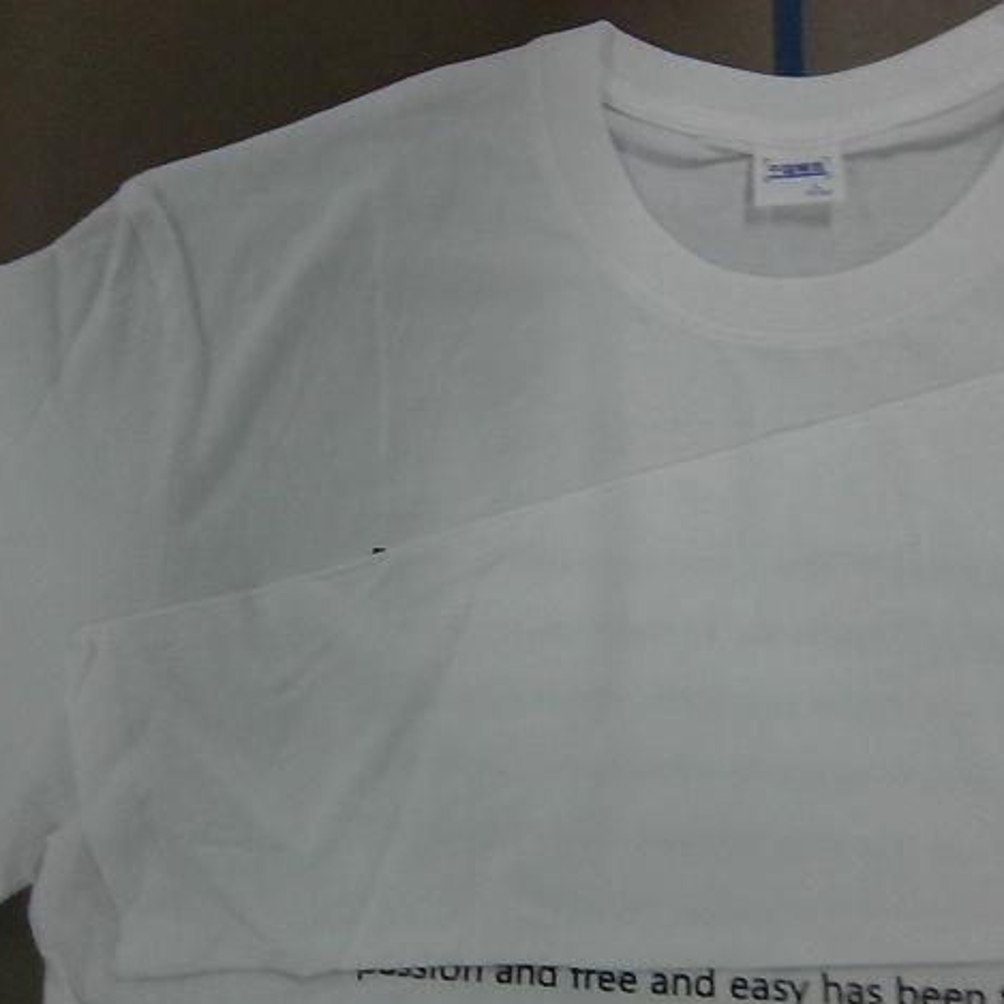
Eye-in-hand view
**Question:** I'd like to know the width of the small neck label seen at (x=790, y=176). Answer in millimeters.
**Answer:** Looks like 19 mm.

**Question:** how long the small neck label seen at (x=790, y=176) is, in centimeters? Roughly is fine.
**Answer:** Looks like 3 cm.

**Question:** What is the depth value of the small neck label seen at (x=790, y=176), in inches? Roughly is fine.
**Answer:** Around 14 in.

